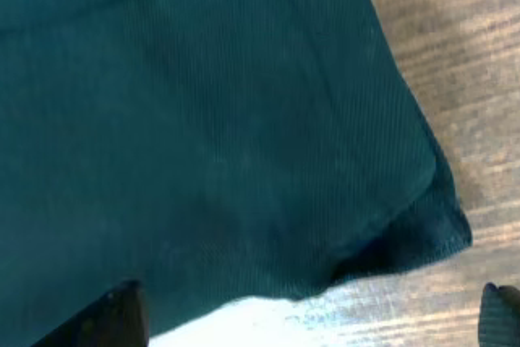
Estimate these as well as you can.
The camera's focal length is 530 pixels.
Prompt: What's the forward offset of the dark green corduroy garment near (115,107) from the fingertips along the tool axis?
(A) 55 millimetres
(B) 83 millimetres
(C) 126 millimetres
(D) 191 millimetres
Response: A

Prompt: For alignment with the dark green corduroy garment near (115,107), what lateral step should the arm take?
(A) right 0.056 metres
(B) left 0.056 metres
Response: B

